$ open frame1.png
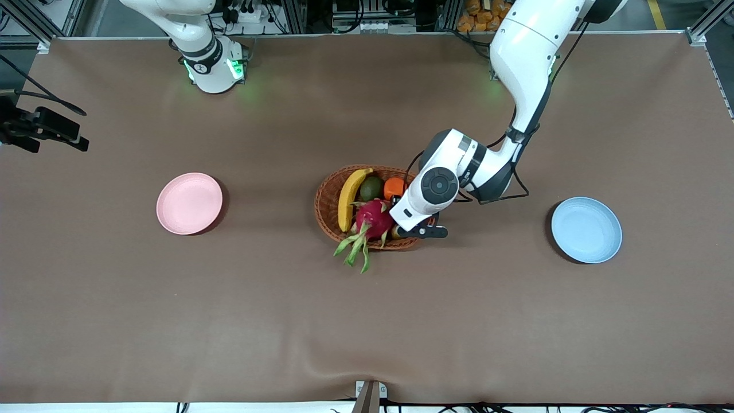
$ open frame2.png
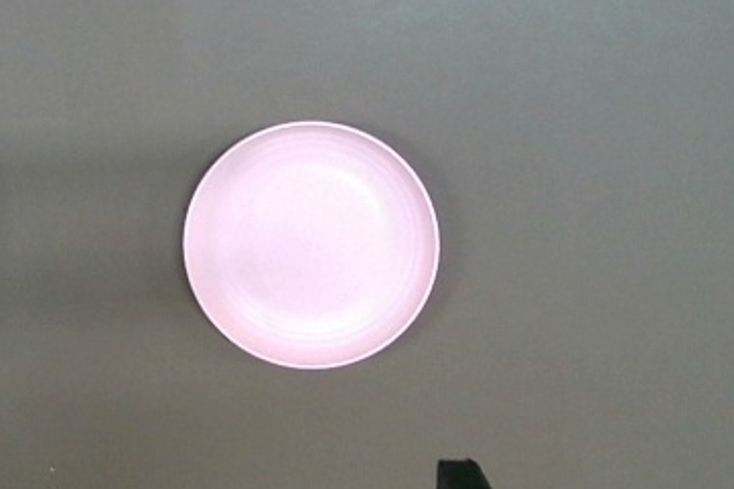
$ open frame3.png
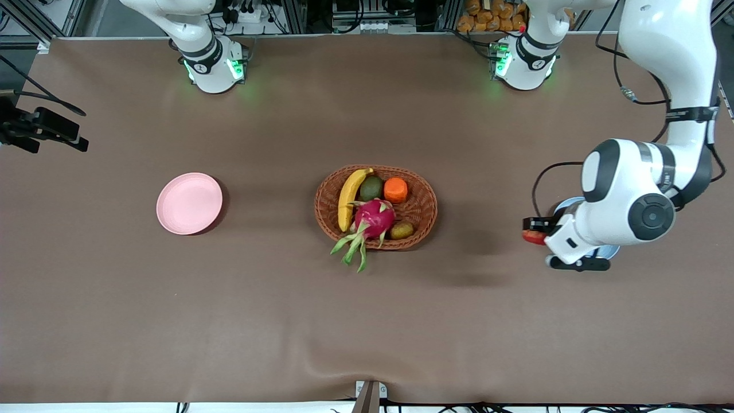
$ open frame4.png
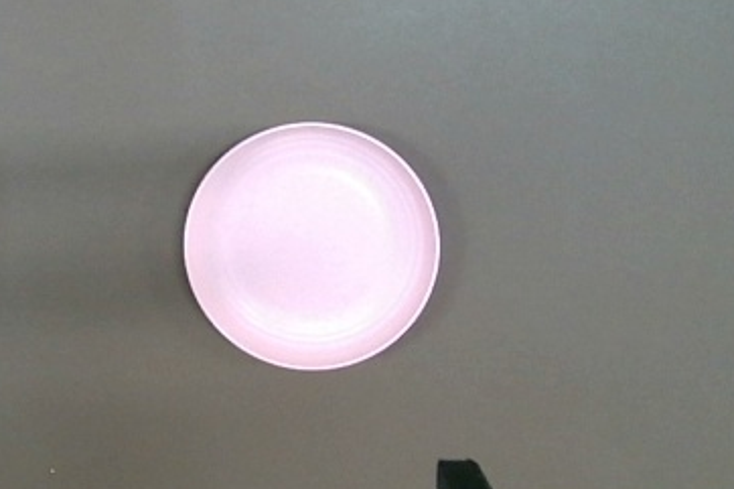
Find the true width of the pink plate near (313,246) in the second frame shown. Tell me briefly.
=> Width-wise, the pink plate near (313,246) in the second frame shown comes in at 19.7 cm.
